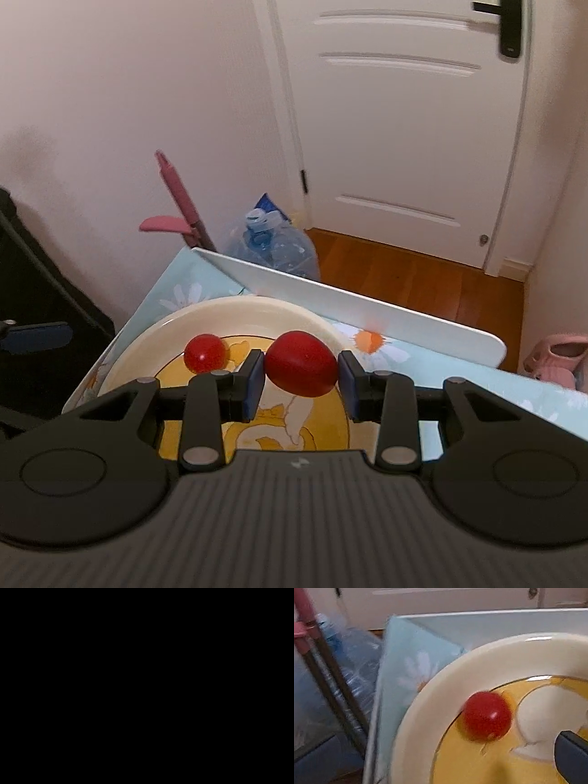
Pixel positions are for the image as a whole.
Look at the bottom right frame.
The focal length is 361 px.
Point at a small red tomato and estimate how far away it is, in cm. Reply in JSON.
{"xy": [487, 716], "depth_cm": 21.7}
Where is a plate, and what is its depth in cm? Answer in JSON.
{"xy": [548, 649], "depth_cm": 25.4}
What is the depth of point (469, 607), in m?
1.384
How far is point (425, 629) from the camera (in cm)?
26.8
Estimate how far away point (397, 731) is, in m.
0.207
